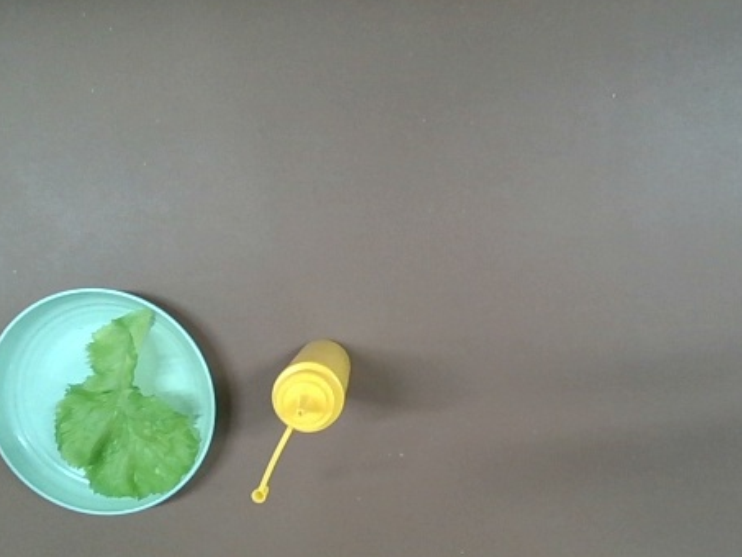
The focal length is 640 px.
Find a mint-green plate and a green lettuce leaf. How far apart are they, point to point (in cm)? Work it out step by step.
Mint-green plate: at (38, 357), depth ≈ 55.1 cm
Green lettuce leaf: at (133, 446), depth ≈ 55.5 cm
Offset in the image plane ≈ 11.3 cm
Depth offset = 55.5 - 55.1 = 0.4 cm
Straight-line distance = √(offset in the image plane² + depth offset²) = √(11.3² + 0.4²) = 11.3 cm
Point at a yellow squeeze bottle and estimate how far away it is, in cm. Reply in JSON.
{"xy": [310, 389], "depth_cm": 41.2}
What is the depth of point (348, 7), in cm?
51.5
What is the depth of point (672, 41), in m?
0.517
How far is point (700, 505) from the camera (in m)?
0.577
